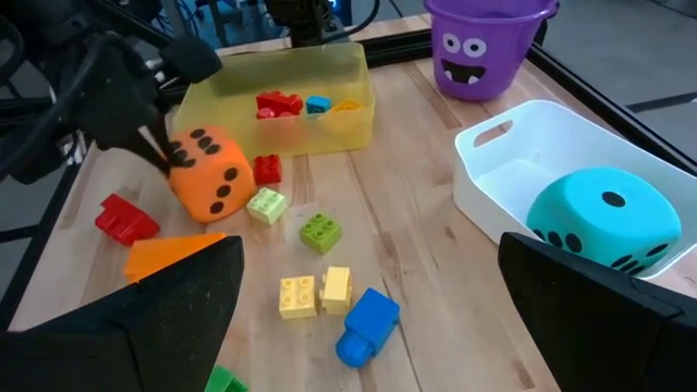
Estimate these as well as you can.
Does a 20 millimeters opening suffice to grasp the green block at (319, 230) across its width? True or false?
False.

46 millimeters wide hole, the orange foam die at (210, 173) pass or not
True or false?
False.

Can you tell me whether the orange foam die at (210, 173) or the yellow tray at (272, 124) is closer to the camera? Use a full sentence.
Of the orange foam die at (210, 173) and the yellow tray at (272, 124), the shallower in depth is the orange foam die.

